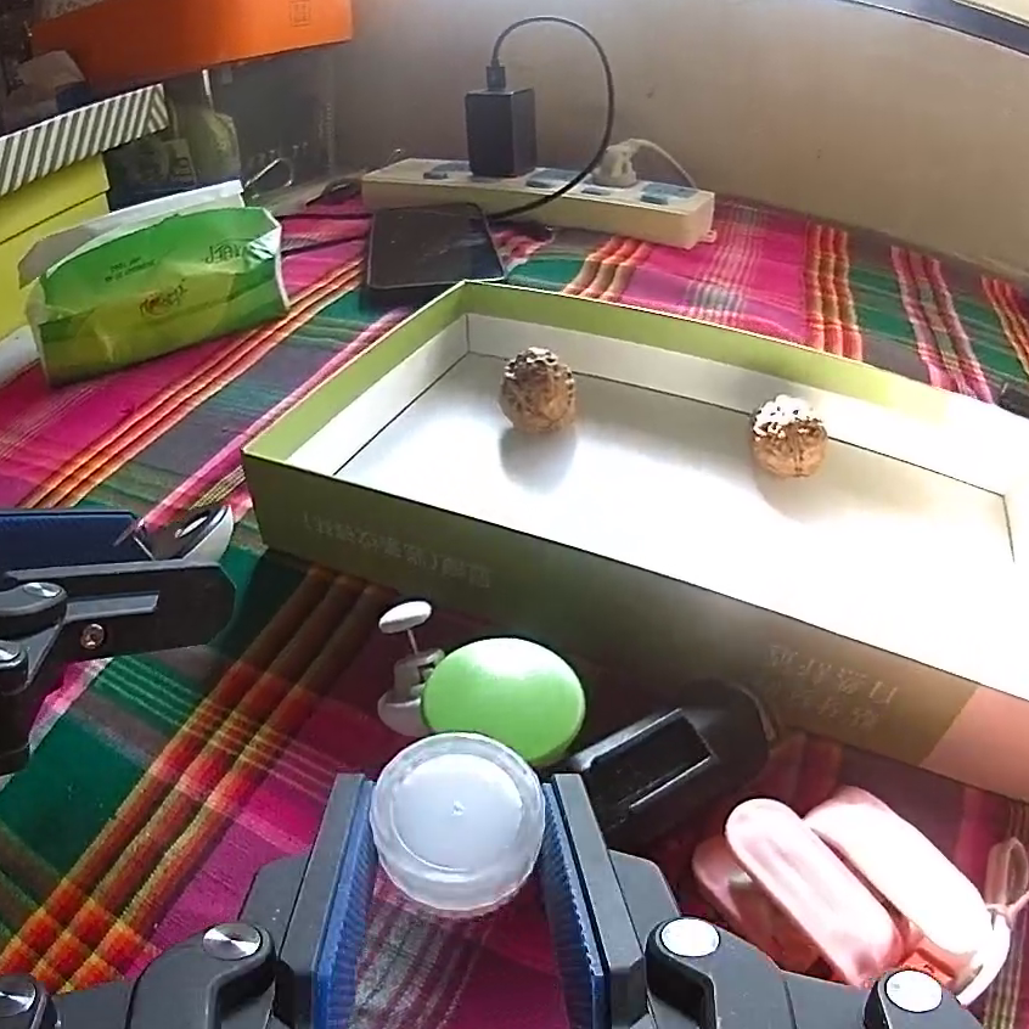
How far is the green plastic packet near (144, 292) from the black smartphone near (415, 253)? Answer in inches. 6.2 inches
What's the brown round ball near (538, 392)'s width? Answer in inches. 1.0 inches
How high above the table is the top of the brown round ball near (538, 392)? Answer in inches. 1.2 inches
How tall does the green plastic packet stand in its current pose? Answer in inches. 2.1 inches
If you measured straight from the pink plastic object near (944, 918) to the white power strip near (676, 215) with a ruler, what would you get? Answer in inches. 16.9 inches
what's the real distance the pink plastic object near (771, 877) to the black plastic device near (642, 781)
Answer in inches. 1.3 inches
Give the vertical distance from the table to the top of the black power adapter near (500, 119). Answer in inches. 3.8 inches
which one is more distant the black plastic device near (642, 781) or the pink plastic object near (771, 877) the black plastic device
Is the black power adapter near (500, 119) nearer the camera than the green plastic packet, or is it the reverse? the green plastic packet
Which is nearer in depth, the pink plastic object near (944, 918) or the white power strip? the pink plastic object
